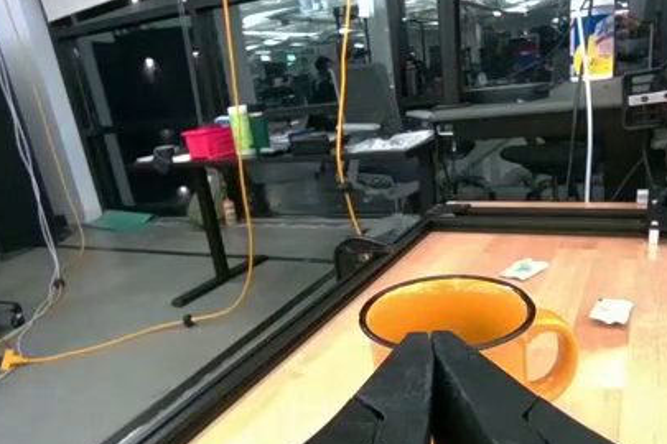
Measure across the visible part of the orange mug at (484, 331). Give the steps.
True size ≈ 15.0 cm
Edge pixels: (363, 306), (577, 350)
Apparent size = √((577 − 363)² + (350 − 306)²) = 218 px
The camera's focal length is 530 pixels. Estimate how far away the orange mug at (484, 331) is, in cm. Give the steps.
Distance = focal length × true size / apparent size = 530 × 15.0 / 218 = 36.5 cm
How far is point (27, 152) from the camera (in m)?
3.97
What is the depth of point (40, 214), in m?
4.08
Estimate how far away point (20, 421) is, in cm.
206.2
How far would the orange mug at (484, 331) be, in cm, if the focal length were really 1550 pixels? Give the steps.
Distance = focal length × true size / apparent size = 1550 × 15.0 / 218 = 106.7 cm
